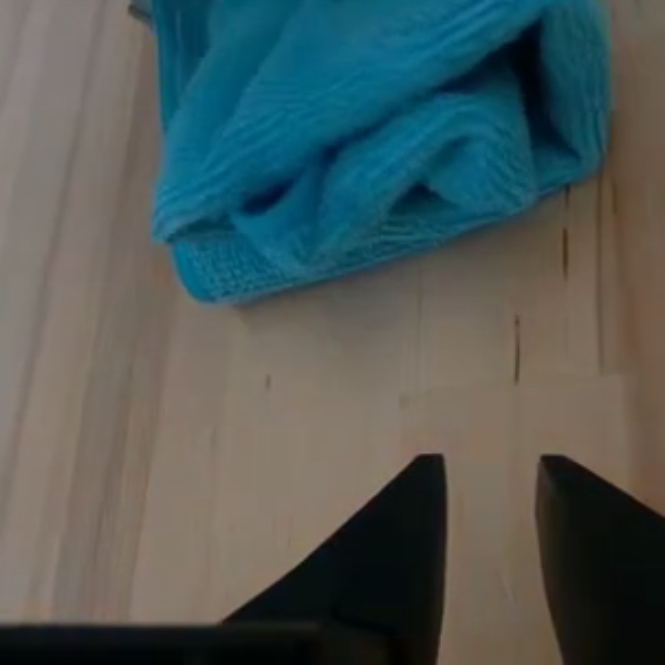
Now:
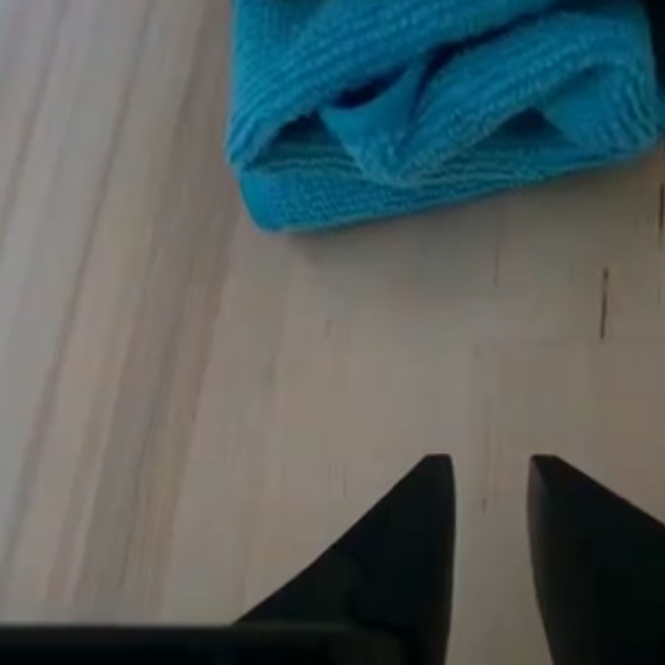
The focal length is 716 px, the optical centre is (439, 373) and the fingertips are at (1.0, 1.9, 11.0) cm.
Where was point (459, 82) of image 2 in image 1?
[345, 174]
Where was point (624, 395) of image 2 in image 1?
[541, 431]
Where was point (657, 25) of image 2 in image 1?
[531, 93]
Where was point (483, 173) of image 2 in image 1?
[393, 236]
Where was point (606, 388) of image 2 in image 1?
[524, 426]
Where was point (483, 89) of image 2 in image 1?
[364, 177]
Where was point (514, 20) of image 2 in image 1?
[384, 116]
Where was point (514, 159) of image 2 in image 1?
[414, 223]
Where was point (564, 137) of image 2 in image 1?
[451, 202]
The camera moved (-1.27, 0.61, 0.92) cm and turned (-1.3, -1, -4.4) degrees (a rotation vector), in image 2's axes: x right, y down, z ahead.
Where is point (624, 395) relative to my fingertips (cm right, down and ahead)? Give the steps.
In image 1: (541, 431)
Lens distortion: small
Without the rotation = (541, 431) rotated by (1.3, 1, 4.4) degrees = (549, 423)
Disparity in x = 549 − 624 = -75 px
Pixels from centre = 549 − 439 = 110 px
Depth = (focal length × move right − pixels from centre × move ahead) / disparity = (716 × (-1.27) − 110 × 0.92) / (-75) = (-909.32 − 101.2) / (-75) = -1010.52 / (-75) = 13.5 cm
Right of the camera = (x − centre x) × depth / focal length = (624 − 439) × 13.5 / 716 = 3.5 cm
Down from the camera = (y − centre y) × depth / focal length = (395 − 373) × 13.5 / 716 = 0.4 cm
From the fingertips = (right, down, depth) − fingertips = (3.5, 0.4, 13.5) − (1.0, 1.9, 11.0) = (2.5, -1.5, 2.5) cm
Between the fingers? no
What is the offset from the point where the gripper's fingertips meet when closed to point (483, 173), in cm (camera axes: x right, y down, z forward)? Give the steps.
In image 1: (393, 236)
Lens distortion: small
Without the rotation = (393, 236) rotated by (1.3, 1, 4.4) degrees = (417, 217)
Disparity in x = 417 − 483 = -66 px
Pixels from centre = 417 − 439 = -22 px
Depth = (focal length × move right − pixels from centre × move ahead) / disparity = (716 × (-1.27) − (-22) × 0.92) / (-66) = (-909.32 − (-20.24)) / (-66) = -889.08 / (-66) = 13.5 cm
Right of the camera = (x − centre x) × depth / focal length = (483 − 439) × 13.5 / 716 = 0.8 cm
Down from the camera = (y − centre y) × depth / focal length = (173 − 373) × 13.5 / 716 = -3.8 cm
From the fingertips = (right, down, depth) − fingertips = (0.8, -3.8, 13.5) − (1.0, 1.9, 11.0) = (-0.2, -5.7, 2.5) cm
Between the fingers? no
